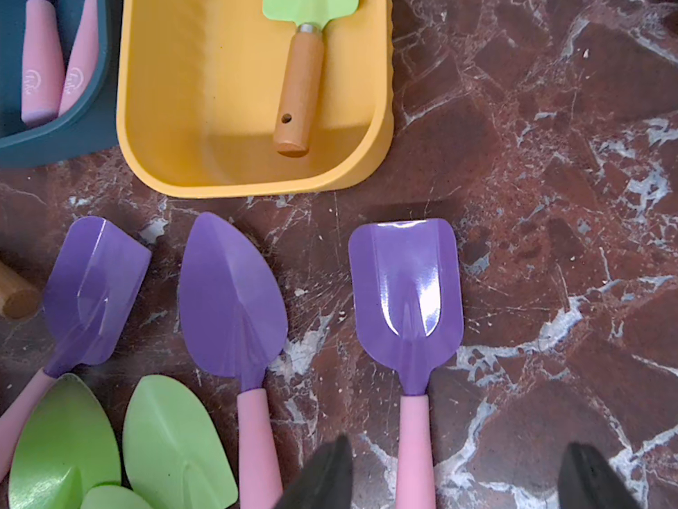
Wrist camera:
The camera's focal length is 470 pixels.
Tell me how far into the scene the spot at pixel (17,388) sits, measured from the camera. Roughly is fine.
41 cm
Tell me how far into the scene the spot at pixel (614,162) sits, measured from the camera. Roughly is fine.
27 cm
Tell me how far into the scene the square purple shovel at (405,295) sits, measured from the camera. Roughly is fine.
30 cm
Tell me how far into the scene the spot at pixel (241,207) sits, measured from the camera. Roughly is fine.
36 cm
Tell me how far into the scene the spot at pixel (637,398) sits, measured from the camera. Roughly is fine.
26 cm
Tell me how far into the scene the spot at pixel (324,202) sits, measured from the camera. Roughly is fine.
34 cm
